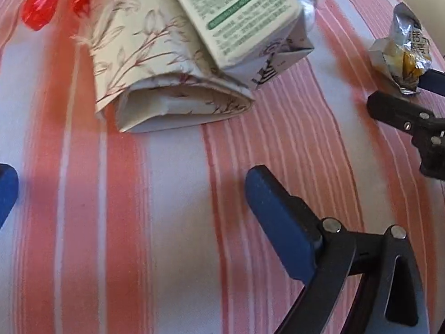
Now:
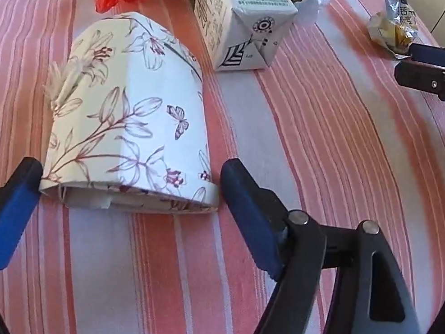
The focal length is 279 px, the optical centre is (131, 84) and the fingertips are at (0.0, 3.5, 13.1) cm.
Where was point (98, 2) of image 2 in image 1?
[25, 18]
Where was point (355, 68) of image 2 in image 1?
[343, 105]
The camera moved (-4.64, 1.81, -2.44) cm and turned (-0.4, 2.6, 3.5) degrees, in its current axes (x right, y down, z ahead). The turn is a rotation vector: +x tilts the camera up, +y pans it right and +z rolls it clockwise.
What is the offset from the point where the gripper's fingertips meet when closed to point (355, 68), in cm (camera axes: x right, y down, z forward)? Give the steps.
Match in image 1: (343, 105)
Lens distortion: too large to triangulate
Depth ≈ 15.9 cm
Right of the camera ≈ 16.8 cm
Down from the camera ≈ -1.1 cm
Offset = (right, down, depth) - fingertips = (16.8, -1.1, 15.9) - (0.0, 3.5, 13.1) = (16.8, -4.6, 2.8) cm
Is that point where the fingertips would close? no
